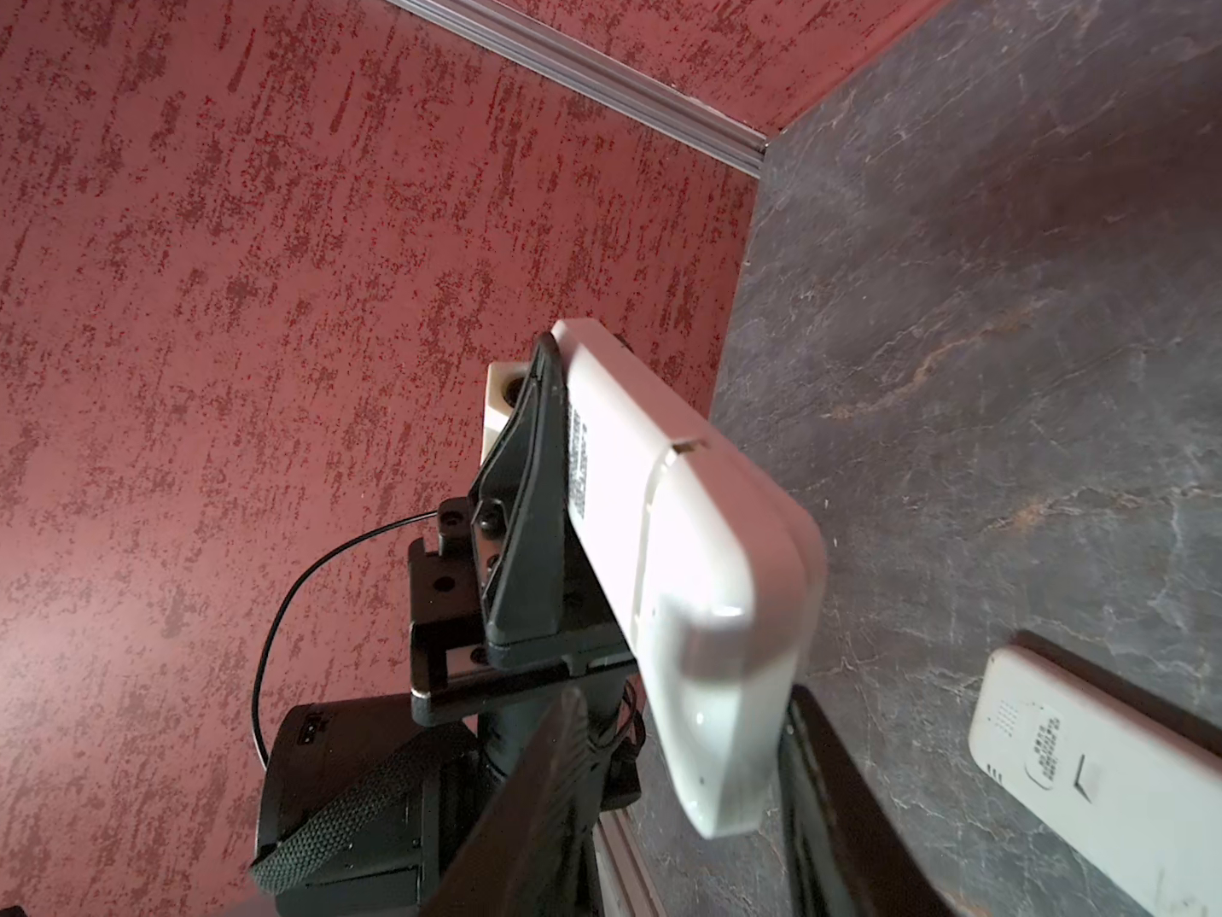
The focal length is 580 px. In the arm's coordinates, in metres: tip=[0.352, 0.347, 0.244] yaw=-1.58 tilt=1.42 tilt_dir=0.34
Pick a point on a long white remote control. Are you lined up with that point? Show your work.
Long white remote control: pixel (1198, 840)
Where the gripper would land, going straight down: (713, 725)
Offset right in the image ≈ -0.046 m, after correcting for the viewing angle (in raw pixels, the point is right of the landing spot)
Offset up in the image ≈ -0.004 m
Image right, in the arm's axes = (cos(yaw), sin(yaw)) = (cos(-1.58), sin(-1.58)) = (-0.009, -1.000)
Image up, in the arm's axes = (-sin(yaw), cos(yaw)) = (1.000, -0.009)
Move = offset right × image right + offset up × image up = -0.046 × (-0.009, -1.000) + (-0.004) × (1.000, -0.009) = (-0.004, 0.046) m
Target = tip + move = (0.352, 0.347) + (-0.004, 0.046) = (0.348, 0.393) m
Length of the move = √((-0.004)² + 0.046²) = 0.046 m
Lined up (within 0.02 m)? 0.046 ≥ 0.02, so no
